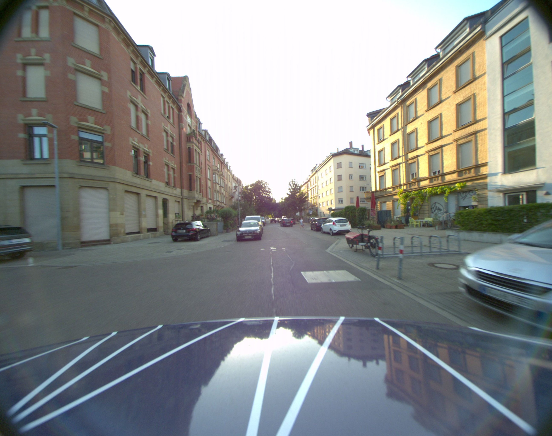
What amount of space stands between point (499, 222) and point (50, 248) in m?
23.5

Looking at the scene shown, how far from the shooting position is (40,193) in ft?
37.9

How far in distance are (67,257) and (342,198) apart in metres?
45.5

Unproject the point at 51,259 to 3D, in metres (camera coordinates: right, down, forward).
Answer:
(-11.08, 1.93, 9.54)

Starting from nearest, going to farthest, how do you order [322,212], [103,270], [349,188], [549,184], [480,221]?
[103,270], [480,221], [549,184], [349,188], [322,212]

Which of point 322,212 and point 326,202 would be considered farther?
point 322,212

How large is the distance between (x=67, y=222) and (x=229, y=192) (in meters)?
42.7

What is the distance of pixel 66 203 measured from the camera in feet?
37.7

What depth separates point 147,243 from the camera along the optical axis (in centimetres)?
1412

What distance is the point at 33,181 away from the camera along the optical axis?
11307mm

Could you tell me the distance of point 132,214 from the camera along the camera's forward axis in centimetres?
1509

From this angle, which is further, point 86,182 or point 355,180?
point 355,180

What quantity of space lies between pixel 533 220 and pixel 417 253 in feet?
13.6

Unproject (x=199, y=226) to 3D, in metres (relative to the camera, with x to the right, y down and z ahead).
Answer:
(-5.86, 0.49, 14.60)

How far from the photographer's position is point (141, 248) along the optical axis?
11.6 m

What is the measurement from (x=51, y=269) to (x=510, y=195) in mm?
25998

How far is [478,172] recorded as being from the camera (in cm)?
1533

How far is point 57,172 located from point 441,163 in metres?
29.6

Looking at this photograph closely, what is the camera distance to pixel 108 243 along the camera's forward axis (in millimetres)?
12935

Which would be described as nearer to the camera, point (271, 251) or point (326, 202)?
point (271, 251)

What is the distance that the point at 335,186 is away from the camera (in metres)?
47.2

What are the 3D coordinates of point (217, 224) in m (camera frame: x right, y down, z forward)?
(-5.65, 0.44, 18.45)

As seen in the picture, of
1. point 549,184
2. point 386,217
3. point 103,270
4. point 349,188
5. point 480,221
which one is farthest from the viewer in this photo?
point 349,188
